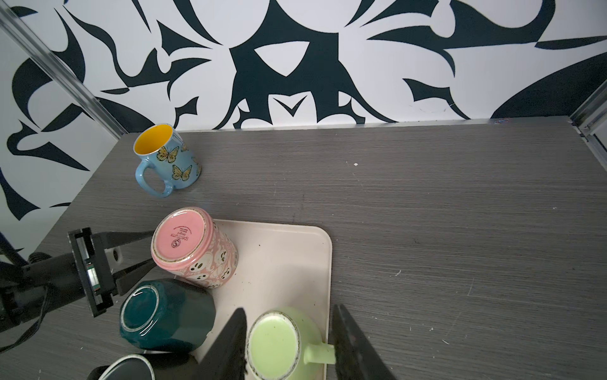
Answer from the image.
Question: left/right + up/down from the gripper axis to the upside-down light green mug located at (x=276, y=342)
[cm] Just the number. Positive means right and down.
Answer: [-1.2, 13.7]

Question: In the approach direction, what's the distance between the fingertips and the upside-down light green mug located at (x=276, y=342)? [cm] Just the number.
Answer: 6.7

